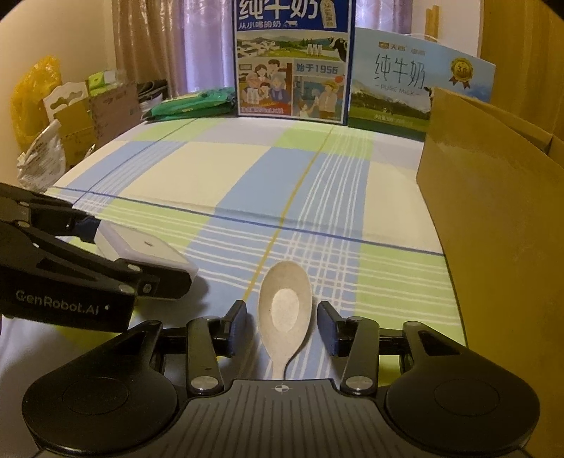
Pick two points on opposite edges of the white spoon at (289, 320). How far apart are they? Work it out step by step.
Physical span ≈ 2.9 cm
Opposite edges: (258, 320), (310, 320)
Span in pixels = 310 - 258 = 52 px
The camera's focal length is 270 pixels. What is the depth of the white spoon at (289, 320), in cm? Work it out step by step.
Distance from the camera = focal length * physical span / span in pixels = 270 * 2.9 / 52 = 15.1 cm
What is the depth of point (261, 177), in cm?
30.9
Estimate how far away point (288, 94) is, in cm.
44.6
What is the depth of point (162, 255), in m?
0.14
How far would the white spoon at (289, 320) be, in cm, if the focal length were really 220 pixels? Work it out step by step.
Distance from the camera = focal length * physical span / span in pixels = 220 * 2.9 / 52 = 12.3 cm
